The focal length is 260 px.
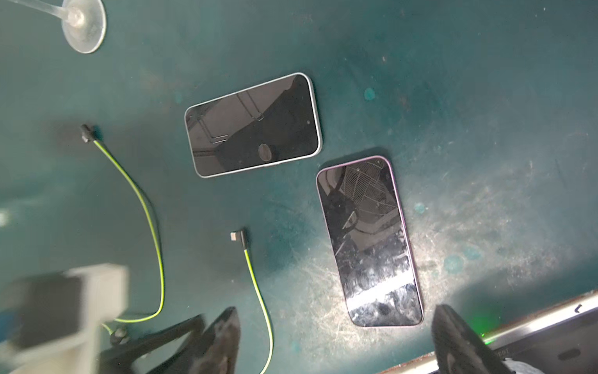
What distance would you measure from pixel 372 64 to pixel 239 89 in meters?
0.136

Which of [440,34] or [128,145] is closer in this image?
[440,34]

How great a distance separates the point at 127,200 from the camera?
0.365 metres

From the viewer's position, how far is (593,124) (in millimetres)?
162

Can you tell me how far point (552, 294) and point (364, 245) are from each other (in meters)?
0.152

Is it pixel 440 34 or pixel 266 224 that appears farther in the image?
pixel 266 224

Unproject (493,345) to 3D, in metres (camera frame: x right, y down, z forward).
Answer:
(0.167, 0.127, 0.212)

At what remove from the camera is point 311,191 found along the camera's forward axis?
259 millimetres

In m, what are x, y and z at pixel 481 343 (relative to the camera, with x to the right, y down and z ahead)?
(0.051, 0.041, 0.070)

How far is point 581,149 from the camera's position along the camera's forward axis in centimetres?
16.7

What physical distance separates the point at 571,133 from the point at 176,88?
36.9 centimetres

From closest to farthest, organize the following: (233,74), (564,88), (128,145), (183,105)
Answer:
(564,88) → (233,74) → (183,105) → (128,145)

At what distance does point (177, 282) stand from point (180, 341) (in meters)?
0.080

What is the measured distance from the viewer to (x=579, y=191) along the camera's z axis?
17.1cm

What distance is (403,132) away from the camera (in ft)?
0.711

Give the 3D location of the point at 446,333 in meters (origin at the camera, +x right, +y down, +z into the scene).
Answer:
(0.050, 0.046, 0.085)

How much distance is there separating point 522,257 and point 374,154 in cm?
14.2

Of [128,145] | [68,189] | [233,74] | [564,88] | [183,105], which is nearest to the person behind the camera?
[564,88]

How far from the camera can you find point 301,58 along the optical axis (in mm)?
244

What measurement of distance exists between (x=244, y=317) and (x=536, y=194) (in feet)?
1.011

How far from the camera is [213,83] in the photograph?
0.943ft

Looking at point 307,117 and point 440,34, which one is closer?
point 440,34

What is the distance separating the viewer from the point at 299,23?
0.240 meters
